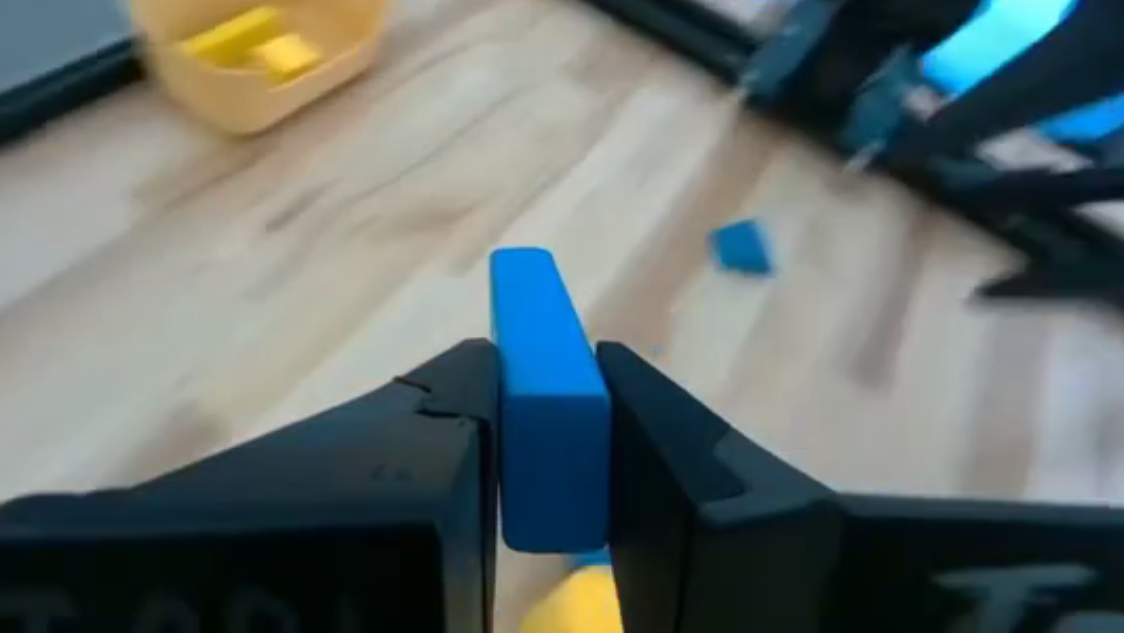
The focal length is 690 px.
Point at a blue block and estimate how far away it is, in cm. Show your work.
Location: (743, 254)
Opposite edges: (732, 224), (748, 274)
Apparent size = sqrt((748 - 732)^2 + (274 - 224)^2) = 52 px
Real size ≈ 3.5 cm
Depth = focal length * real size / apparent size = 690 * 3.5 / 52 = 46.4 cm
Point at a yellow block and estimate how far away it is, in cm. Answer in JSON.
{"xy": [222, 45], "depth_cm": 43.7}
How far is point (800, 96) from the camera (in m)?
0.56
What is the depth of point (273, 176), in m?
0.42
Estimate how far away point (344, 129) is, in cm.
45.4
